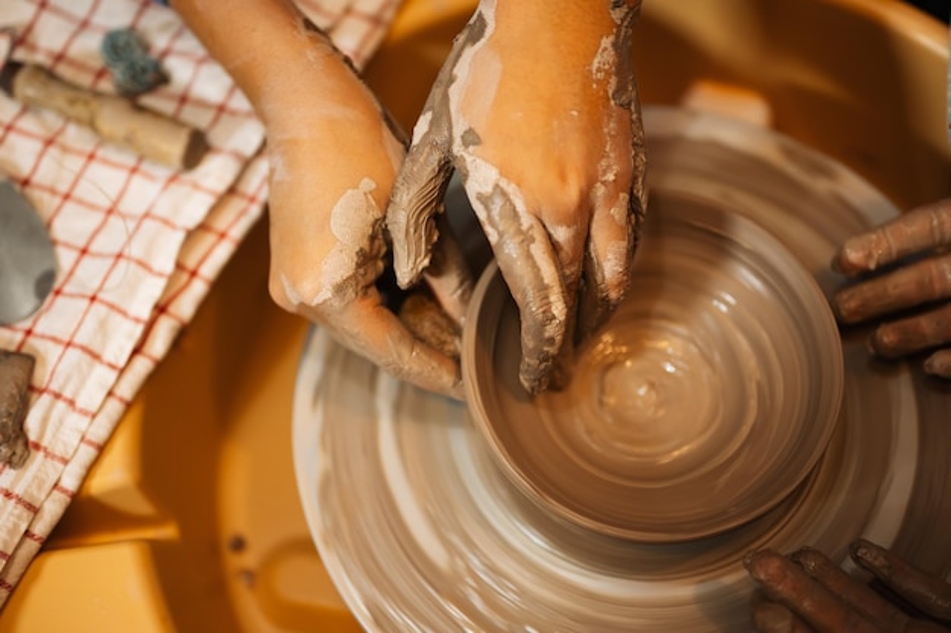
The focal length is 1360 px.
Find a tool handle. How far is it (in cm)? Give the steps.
Position in the image: (111, 119)
Endpoints: (12, 78), (202, 155)
Apparent size = √((202 − 12)² + (155 − 78)²) = 205 px
Real size ≈ 10.2 cm
Distance from the camera = focal length × real size ÷ apparent size = 1360 × 10.2 ÷ 205 = 67.7 cm
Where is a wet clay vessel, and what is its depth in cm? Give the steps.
Position in the image: (669, 384)
Endpoints: (499, 463), (830, 311)
Apparent size = √((830 − 499)² + (463 − 311)²) = 364 px
Real size ≈ 16.8 cm
Distance from the camera = focal length × real size ÷ apparent size = 1360 × 16.8 ÷ 364 = 62.8 cm
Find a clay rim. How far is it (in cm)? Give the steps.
Position in the image: (549, 503)
Endpoints: (470, 415), (843, 360)
Apparent size = √((843 − 470)² + (415 − 360)²) = 377 px
Real size ≈ 16.8 cm
Distance from the camera = focal length × real size ÷ apparent size = 1360 × 16.8 ÷ 377 = 60.6 cm
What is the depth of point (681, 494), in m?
0.603
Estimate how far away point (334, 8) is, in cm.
72.4
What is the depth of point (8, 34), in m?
0.702
